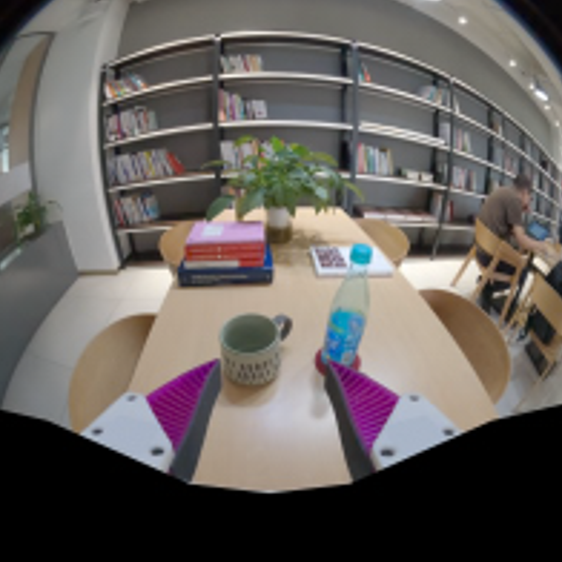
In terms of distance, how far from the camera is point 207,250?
2.004 feet

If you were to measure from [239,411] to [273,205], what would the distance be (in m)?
0.622

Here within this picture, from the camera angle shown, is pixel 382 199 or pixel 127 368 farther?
pixel 382 199

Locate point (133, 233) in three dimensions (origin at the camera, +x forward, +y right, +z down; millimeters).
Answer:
(2298, -1566, -485)

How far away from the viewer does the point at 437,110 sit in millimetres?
1686

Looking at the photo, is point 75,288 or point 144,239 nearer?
point 75,288

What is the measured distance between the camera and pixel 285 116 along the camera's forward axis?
180.2cm

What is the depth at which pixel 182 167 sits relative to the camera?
6.050ft

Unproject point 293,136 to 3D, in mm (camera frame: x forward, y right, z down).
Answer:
(1912, 123, -1248)

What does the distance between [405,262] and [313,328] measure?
2.169m

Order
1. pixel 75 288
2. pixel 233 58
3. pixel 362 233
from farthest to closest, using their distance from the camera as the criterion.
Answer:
pixel 75 288 > pixel 233 58 > pixel 362 233

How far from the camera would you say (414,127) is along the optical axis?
1856 millimetres

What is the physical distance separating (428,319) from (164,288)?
1.915 m

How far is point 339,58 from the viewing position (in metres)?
1.489

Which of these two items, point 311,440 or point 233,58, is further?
point 233,58

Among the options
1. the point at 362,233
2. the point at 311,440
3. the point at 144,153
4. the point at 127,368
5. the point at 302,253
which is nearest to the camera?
the point at 311,440

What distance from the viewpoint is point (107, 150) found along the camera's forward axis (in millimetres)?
1629

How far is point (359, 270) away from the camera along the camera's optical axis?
0.341 meters

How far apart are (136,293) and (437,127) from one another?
10.747 feet

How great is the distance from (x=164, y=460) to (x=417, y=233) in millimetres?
3003

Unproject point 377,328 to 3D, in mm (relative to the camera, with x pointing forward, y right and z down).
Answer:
(518, 211, 106)

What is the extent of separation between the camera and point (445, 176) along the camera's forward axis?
191.9 cm

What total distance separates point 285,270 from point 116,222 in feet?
6.784
